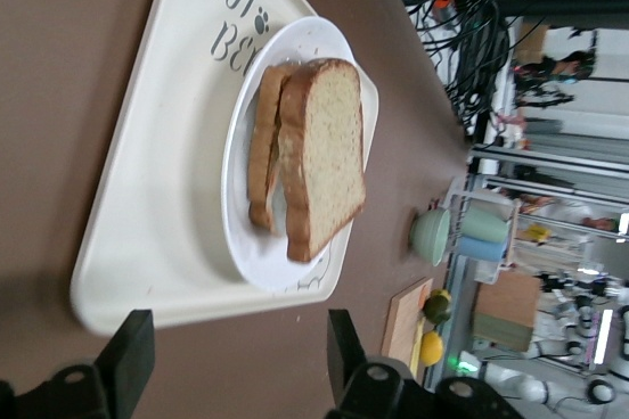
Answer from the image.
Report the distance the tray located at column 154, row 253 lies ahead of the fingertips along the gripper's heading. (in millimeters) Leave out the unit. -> 125
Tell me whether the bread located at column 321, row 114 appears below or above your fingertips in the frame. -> above
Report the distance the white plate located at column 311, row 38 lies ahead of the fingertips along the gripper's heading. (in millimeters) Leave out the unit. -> 225
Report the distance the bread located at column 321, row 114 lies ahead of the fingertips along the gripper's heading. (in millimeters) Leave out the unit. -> 175
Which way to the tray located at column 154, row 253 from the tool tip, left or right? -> left
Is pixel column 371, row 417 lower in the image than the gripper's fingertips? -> yes
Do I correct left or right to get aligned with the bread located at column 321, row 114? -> right
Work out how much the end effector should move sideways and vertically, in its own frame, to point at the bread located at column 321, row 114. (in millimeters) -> 50 right, 83 up
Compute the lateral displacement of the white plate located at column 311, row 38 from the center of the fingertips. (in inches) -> 1.8 right
